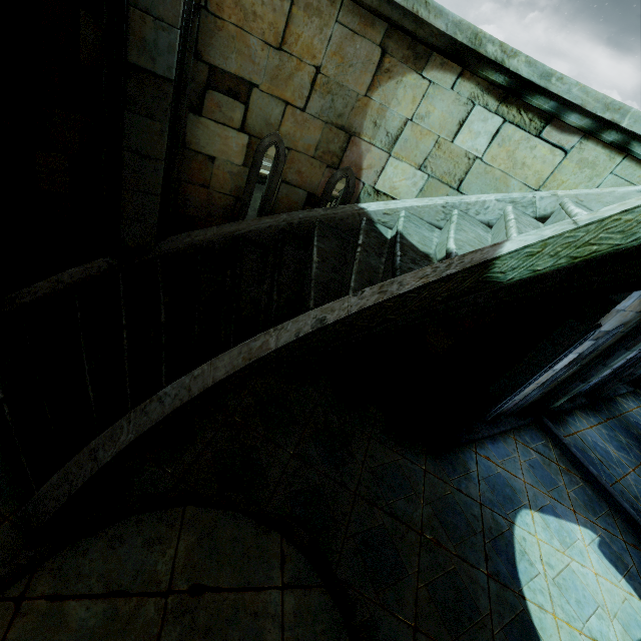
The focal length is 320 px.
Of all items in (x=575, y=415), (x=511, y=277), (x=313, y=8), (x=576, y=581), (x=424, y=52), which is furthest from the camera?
(x=575, y=415)

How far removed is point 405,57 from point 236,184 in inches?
90.2

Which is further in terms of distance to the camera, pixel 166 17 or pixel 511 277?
pixel 166 17

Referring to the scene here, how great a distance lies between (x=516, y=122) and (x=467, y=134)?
475 millimetres

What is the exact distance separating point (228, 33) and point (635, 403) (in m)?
14.1

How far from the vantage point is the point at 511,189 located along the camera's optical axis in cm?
369

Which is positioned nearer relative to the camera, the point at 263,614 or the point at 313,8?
the point at 263,614

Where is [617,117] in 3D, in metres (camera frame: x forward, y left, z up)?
(2.99, -2.77, 1.89)

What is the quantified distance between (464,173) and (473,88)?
0.82 metres

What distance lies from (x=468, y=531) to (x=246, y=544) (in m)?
3.01

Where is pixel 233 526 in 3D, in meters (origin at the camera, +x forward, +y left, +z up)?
(3.26, 0.88, -2.09)

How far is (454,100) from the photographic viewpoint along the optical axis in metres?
3.45

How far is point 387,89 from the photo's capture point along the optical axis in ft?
11.5

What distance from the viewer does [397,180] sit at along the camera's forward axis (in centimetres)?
398

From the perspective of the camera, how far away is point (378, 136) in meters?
3.77

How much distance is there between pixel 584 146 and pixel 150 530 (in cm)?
565

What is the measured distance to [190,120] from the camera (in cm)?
345

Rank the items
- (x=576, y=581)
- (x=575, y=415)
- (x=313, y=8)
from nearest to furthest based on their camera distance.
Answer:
(x=313, y=8) → (x=576, y=581) → (x=575, y=415)

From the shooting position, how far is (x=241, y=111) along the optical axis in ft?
11.5

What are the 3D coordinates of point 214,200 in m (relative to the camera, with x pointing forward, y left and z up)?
(4.08, 1.35, 1.52)

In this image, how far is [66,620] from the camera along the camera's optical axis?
2381 mm

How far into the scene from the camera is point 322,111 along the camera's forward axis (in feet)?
11.9
